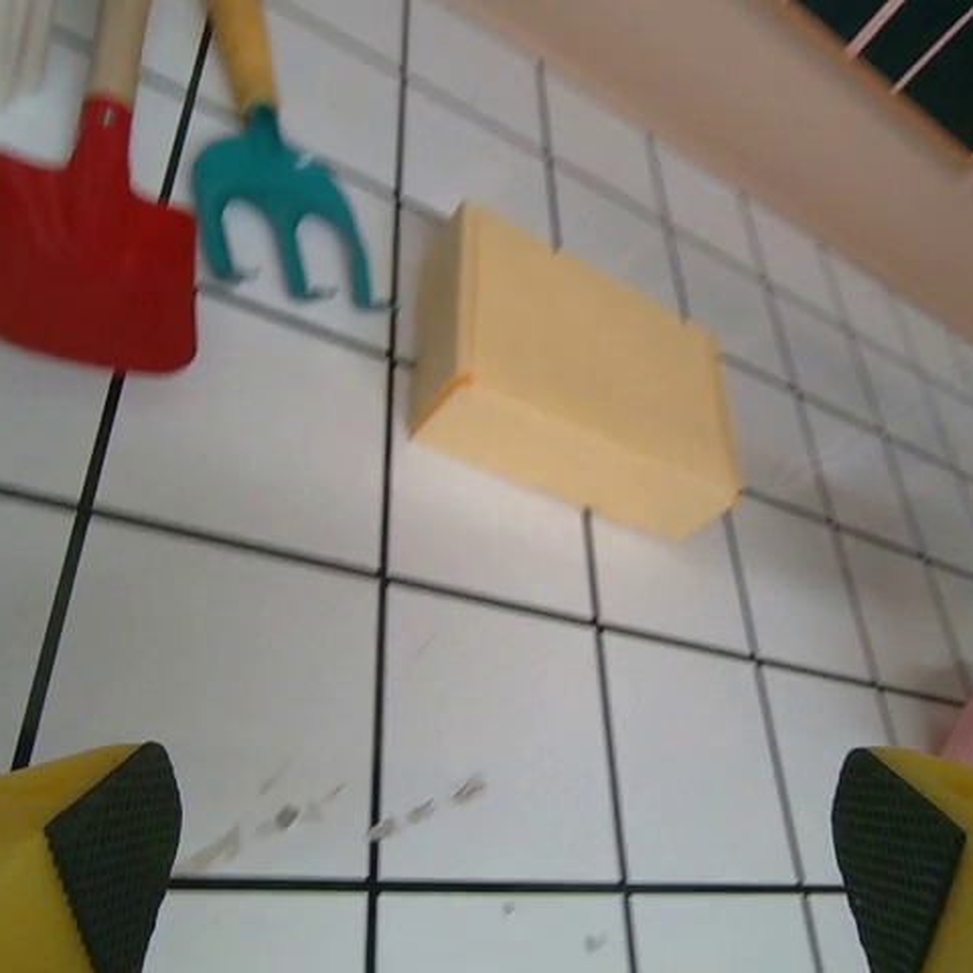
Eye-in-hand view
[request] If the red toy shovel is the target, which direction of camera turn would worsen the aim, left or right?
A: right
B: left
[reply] A
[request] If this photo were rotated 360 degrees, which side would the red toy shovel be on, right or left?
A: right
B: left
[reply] B
